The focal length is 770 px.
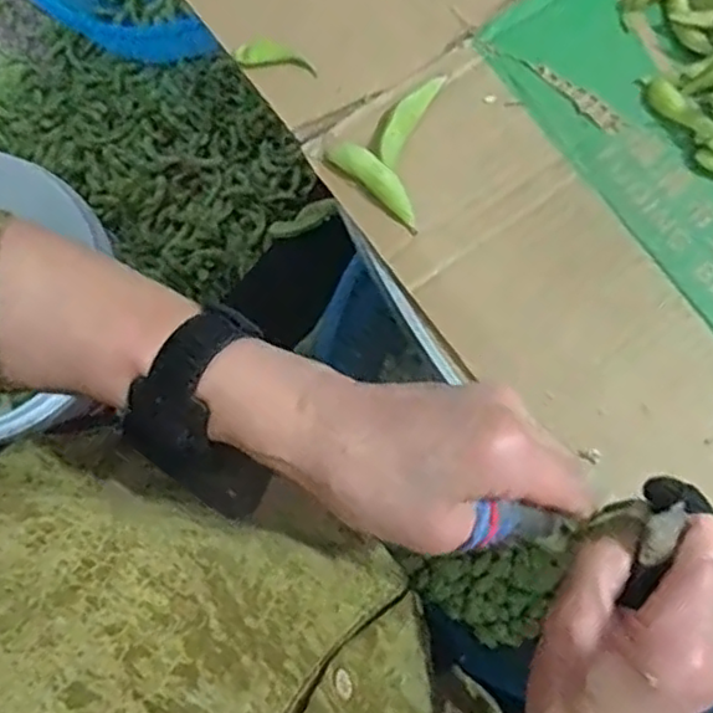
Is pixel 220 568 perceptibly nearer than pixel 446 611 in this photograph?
Yes

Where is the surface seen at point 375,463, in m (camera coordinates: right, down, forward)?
(0.007, 0.041, 0.289)

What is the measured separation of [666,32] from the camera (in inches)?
17.16

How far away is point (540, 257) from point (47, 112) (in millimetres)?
1063

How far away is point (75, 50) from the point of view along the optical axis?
1.274 meters

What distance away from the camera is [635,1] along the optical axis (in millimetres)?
431

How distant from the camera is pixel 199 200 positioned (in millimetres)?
1117

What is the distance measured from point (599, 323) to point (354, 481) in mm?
174

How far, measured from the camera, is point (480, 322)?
1.299 ft

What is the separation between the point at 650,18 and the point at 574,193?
11.9cm

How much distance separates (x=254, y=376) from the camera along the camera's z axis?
11.99 inches

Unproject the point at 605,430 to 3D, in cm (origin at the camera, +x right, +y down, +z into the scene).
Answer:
(12.4, 3.7, 38.1)

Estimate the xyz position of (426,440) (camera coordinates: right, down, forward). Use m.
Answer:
(0.027, 0.032, 0.289)

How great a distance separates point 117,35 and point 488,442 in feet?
3.950

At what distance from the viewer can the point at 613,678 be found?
0.281m

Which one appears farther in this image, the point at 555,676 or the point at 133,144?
the point at 133,144

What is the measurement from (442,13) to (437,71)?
3.6 centimetres

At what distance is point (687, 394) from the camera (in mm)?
387

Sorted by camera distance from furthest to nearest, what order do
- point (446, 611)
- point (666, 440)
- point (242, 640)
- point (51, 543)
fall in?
point (446, 611) → point (666, 440) → point (242, 640) → point (51, 543)

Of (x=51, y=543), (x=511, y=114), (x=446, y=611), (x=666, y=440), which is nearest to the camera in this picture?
(x=51, y=543)

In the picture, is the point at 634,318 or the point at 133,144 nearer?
the point at 634,318

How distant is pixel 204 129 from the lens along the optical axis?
117.8 cm

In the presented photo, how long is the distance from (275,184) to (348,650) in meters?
0.903
